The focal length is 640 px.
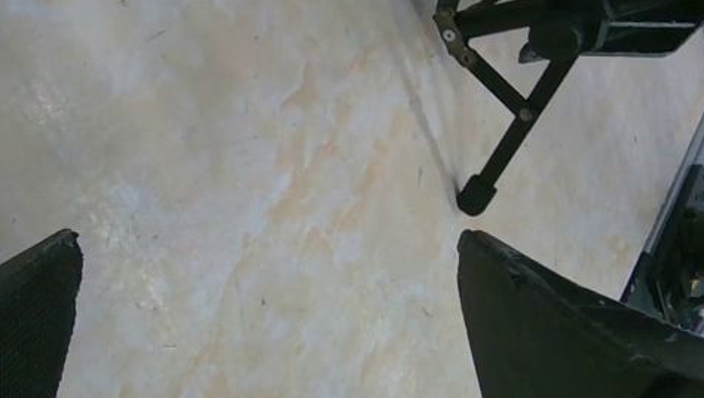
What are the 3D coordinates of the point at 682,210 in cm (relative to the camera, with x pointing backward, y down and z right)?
(-66.2, 0.9, 31.5)

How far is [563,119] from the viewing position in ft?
1.568

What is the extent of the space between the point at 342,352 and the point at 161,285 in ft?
0.336

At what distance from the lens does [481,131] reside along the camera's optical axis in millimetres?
387

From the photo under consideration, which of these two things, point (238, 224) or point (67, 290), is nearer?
point (67, 290)

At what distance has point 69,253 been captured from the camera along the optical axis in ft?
0.431

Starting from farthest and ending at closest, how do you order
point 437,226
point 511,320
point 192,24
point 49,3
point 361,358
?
1. point 437,226
2. point 361,358
3. point 192,24
4. point 49,3
5. point 511,320

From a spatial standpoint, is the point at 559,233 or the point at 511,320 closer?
the point at 511,320

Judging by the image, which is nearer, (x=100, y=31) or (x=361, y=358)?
(x=100, y=31)

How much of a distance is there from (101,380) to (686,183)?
0.648 m

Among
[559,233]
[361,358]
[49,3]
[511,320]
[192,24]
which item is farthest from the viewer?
[559,233]

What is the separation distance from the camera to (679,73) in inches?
27.72

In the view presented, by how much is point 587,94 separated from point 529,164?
0.378ft

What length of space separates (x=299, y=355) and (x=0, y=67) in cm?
16.1

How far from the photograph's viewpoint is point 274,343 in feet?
0.845

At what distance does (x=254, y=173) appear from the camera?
0.821 feet

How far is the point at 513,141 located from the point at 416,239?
0.073 meters

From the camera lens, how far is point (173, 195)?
22.0cm

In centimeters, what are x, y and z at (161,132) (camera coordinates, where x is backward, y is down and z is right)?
(-21.6, -2.3, -6.7)

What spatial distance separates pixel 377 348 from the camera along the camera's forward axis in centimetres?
30.9

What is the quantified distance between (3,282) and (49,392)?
0.032 meters

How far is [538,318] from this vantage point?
11.1 cm

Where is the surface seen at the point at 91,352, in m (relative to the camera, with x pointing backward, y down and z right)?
(-0.196, 0.049, -0.083)
